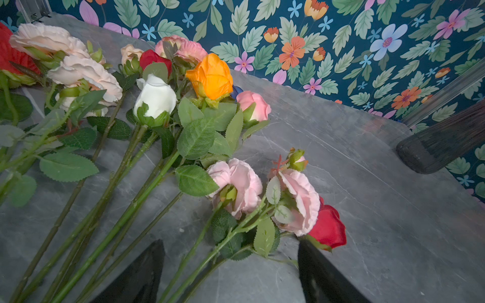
Prompt: If a spotlight sweeping sideways lit the red rose located at column 327, row 231 first and then the stem located at column 134, row 206, which way was it moving, left or right?
Response: left

Prompt: If someone viewed this photo upside down, would the stem located at column 134, row 206 look higher than the white rose located at column 76, row 68 to them?
Response: yes

Prompt: After rotating the image a quarter turn to the right, would the red rose located at column 327, row 231 sit above or below the stem located at column 134, row 206?
Response: below

Prompt: Would a line sliding down from the top of the photo reach the white rose located at column 76, row 68 before the stem located at column 134, row 206?
Response: yes

Prompt: If the gripper moved right, as seen from its wrist camera, would that carry it toward the white rose located at column 76, row 68?
Response: no

